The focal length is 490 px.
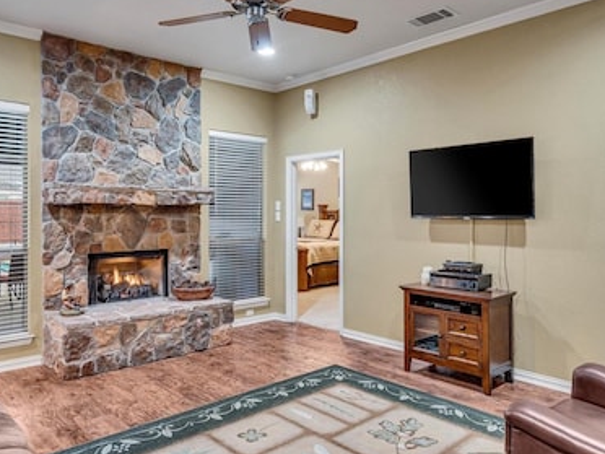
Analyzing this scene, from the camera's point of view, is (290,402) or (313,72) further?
(313,72)

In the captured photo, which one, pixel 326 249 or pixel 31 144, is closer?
pixel 31 144

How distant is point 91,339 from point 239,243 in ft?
7.69

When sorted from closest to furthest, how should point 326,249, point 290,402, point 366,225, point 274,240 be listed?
point 290,402, point 366,225, point 274,240, point 326,249

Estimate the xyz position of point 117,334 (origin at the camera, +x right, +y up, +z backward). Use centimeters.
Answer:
(-165, -95, -428)

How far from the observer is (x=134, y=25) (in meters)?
4.19

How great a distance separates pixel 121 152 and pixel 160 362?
2.13 m

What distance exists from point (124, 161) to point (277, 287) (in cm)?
252

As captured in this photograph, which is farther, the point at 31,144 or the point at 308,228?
the point at 308,228

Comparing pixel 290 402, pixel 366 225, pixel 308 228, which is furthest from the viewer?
pixel 308 228

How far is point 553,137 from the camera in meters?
3.94

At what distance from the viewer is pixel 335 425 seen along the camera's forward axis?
3.17 meters

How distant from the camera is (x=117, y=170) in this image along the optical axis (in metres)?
4.88

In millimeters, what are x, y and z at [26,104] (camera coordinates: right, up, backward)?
(-2530, 1118, -4328)

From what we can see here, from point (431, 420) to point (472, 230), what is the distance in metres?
1.81

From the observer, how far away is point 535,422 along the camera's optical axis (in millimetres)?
1891

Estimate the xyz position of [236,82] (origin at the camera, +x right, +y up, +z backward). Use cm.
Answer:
(-82, 177, -591)

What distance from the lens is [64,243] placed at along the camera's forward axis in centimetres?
455

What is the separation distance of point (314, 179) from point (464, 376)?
24.8ft

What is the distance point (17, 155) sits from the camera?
4.31m

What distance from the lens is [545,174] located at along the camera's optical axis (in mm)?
3990

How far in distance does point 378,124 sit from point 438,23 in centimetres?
117

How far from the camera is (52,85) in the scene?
175 inches
